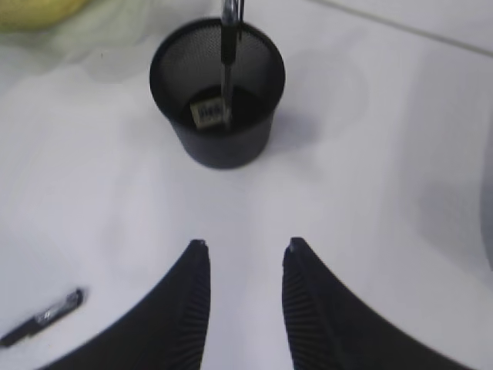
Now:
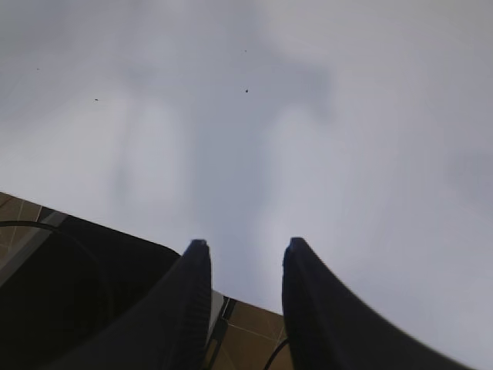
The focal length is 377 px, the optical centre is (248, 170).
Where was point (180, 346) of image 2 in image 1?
on the gripper
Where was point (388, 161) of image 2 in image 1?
out of view
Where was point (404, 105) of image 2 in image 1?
out of view
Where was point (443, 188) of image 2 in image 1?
out of view
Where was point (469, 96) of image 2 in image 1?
out of view
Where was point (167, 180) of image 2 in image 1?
out of view
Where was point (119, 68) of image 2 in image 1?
out of view
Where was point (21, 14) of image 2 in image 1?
out of view
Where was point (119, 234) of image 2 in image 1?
out of view
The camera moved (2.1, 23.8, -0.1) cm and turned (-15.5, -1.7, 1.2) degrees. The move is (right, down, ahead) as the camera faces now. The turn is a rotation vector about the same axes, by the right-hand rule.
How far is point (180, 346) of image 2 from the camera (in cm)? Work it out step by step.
Same point in image 1: it moves with the camera, so can't triangulate
Depth by eye ≈ 7.3 cm
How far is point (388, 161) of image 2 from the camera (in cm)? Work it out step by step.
Same point in image 1: out of view, so can't triangulate
Depth by eye ≈ 32.4 cm
